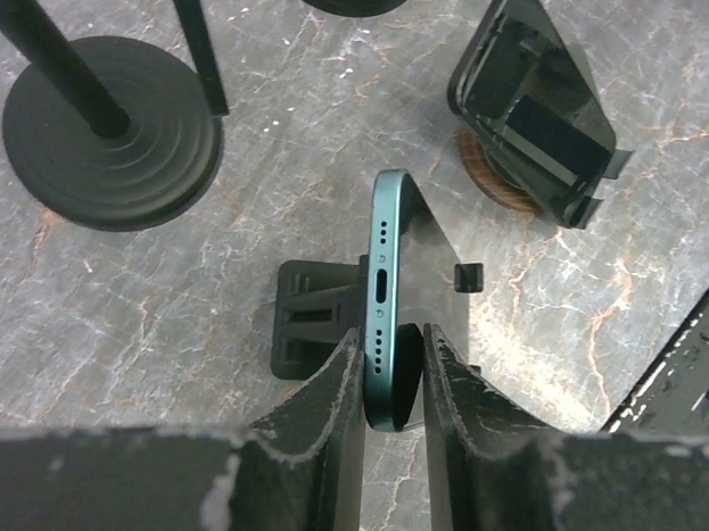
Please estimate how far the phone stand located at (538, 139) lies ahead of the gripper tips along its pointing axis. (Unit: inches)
5.7
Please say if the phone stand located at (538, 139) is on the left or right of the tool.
right
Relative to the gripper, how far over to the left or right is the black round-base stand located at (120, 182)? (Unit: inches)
6.1 left
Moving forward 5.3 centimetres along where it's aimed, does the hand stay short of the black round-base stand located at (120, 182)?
yep
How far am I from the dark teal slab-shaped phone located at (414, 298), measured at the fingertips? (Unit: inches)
0.6
